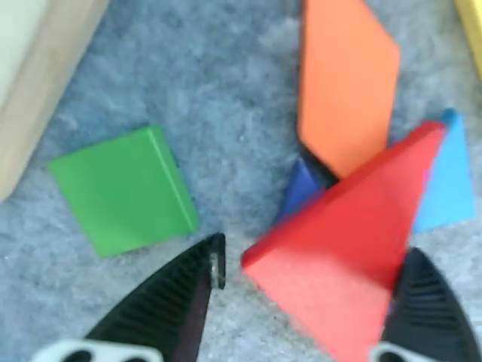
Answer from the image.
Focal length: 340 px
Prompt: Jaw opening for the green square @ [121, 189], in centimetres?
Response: 3.6 centimetres.

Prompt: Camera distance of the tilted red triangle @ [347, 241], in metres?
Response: 0.100 metres.

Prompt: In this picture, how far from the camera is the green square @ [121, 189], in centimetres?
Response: 10.3 centimetres.

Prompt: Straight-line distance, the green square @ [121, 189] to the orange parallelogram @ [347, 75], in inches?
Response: 2.8 inches.

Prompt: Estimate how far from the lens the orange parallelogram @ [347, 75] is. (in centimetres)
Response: 9.0 centimetres.

